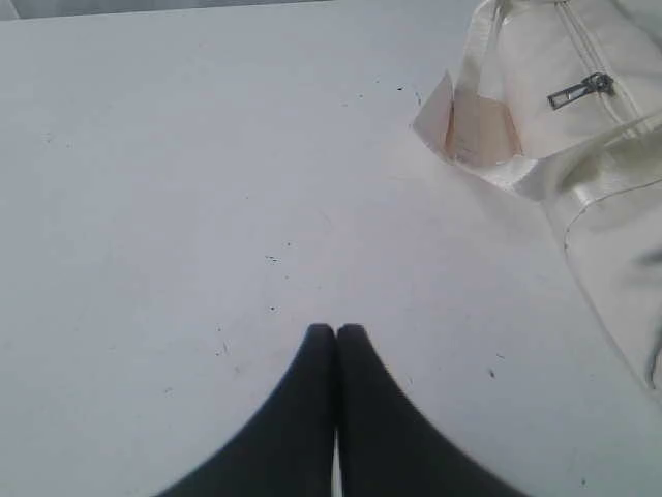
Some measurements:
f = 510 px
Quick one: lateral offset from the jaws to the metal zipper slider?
Best guess: 7.4 in right.
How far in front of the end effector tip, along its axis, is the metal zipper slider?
Still 10.6 in.
